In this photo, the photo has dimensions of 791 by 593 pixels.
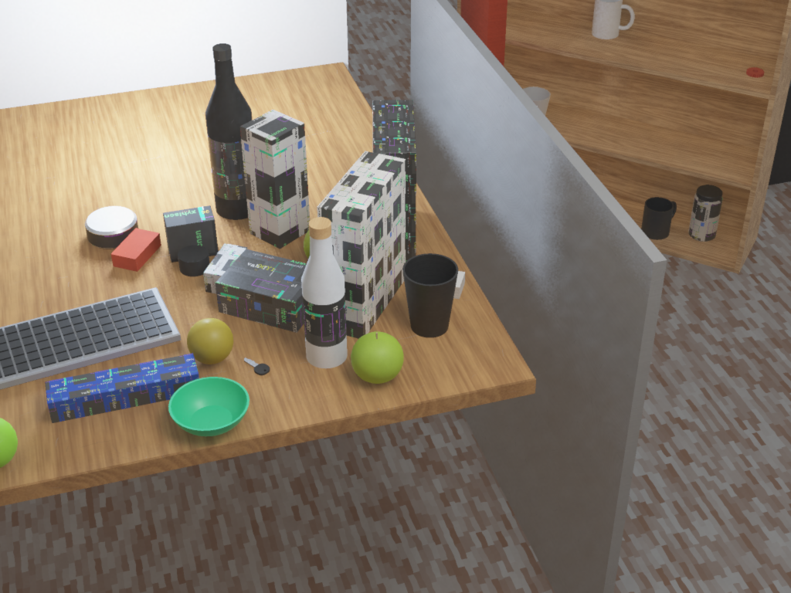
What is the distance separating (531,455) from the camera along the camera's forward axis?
7.487ft

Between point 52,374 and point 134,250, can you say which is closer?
point 52,374

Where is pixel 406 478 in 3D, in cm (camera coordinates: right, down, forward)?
(2.4, 38.7, 253.8)

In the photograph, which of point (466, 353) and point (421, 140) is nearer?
point (466, 353)

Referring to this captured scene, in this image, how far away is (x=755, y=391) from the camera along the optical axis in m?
2.754

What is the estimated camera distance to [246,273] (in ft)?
5.951

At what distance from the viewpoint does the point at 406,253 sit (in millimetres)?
1908

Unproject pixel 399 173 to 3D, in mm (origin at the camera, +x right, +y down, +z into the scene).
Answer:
(6, -181, 1756)

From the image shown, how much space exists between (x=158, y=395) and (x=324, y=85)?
98.2 centimetres

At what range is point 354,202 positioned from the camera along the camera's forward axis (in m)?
1.670

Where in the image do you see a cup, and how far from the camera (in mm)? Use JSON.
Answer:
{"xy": [429, 299], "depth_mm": 1724}

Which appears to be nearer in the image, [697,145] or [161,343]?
[161,343]

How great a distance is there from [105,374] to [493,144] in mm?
866

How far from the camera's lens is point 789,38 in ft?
9.029

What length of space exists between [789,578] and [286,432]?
3.949 ft

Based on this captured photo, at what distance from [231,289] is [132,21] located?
2.649ft

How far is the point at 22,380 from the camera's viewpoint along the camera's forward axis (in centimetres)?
169.5

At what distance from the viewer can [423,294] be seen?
5.641 ft
